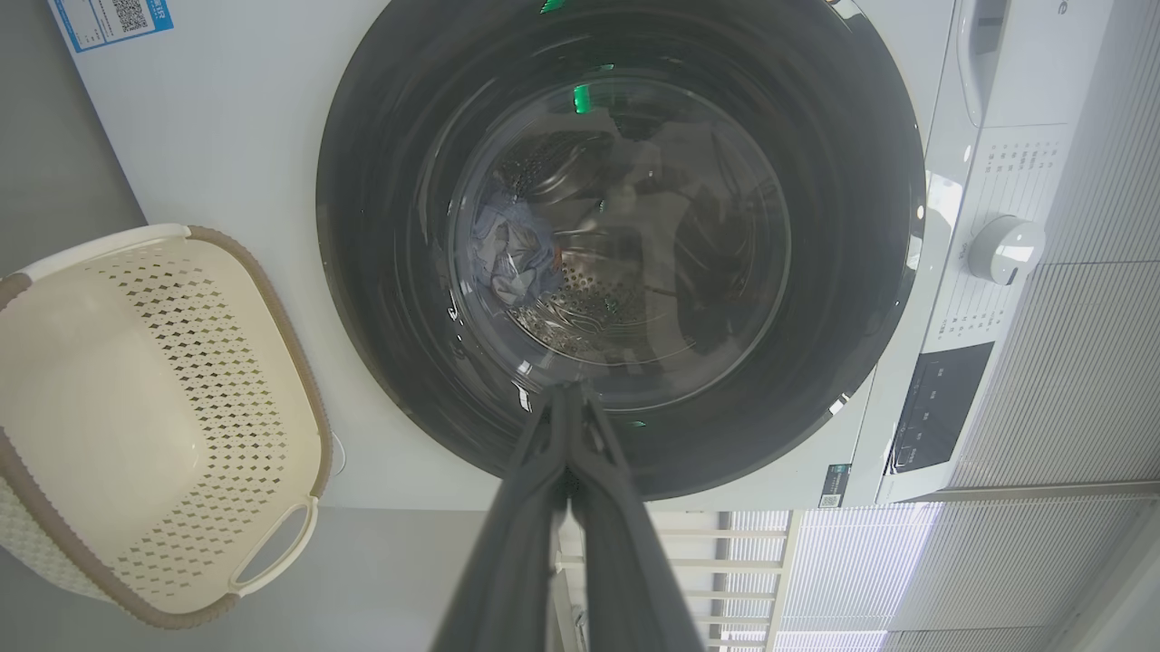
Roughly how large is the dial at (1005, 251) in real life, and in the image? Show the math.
True span ≈ 5.3 cm
Edges: (995, 283), (1016, 217)
Span in the image = √((1016 − 995)² + (283 − 217)²) = 69 px
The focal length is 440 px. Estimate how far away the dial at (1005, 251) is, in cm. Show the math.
Depth = focal length × true span ÷ span in the image = 440 × 5.3 ÷ 69 = 33.8 cm
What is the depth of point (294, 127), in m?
0.35
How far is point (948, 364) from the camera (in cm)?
41.0
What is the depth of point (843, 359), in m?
0.37
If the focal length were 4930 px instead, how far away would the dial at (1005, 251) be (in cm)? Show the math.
Depth = focal length × true span ÷ span in the image = 4930 × 5.3 ÷ 69 = 378.7 cm
